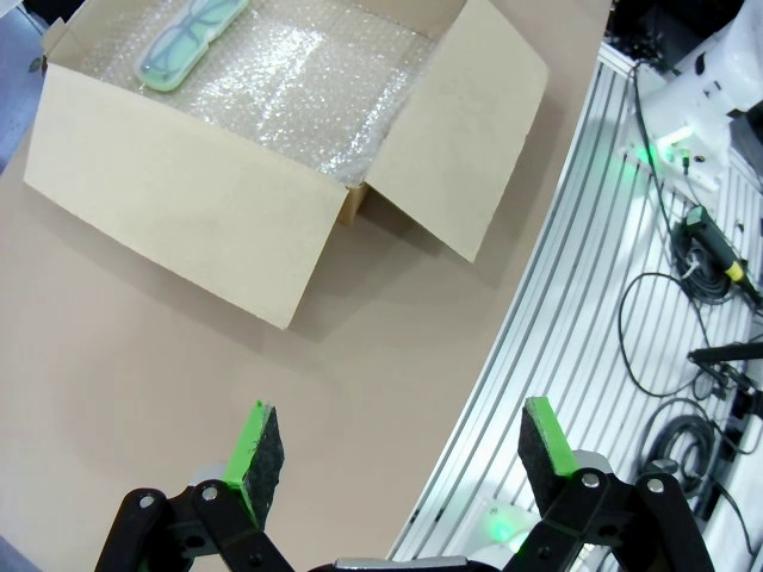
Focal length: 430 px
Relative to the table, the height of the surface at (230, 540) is 304 mm.
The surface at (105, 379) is 0 mm above the table.
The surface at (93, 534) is 0 mm above the table.
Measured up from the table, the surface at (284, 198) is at 86 mm.
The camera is 392 mm above the table.
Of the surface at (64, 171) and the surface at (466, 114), the surface at (466, 114) is higher.
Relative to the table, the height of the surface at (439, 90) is 103 mm.
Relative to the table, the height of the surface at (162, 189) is 66 mm.
